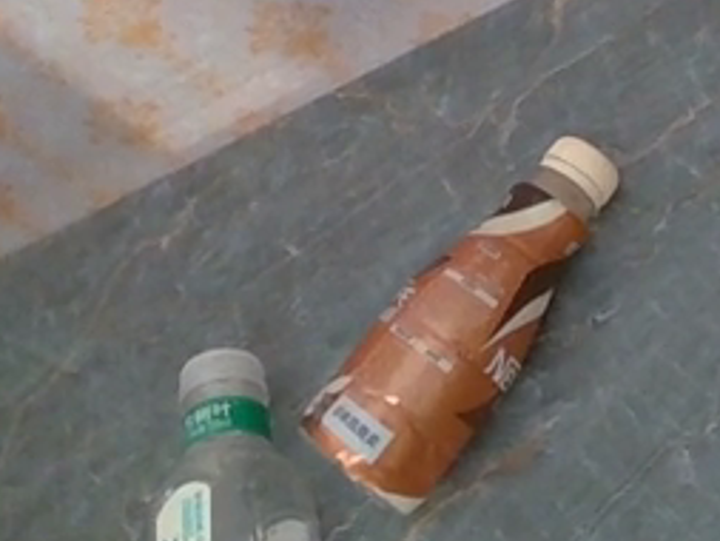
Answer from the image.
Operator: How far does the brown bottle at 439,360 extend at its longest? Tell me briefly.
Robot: It comes to about 6.4 inches.
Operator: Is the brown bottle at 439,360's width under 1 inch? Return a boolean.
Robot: false
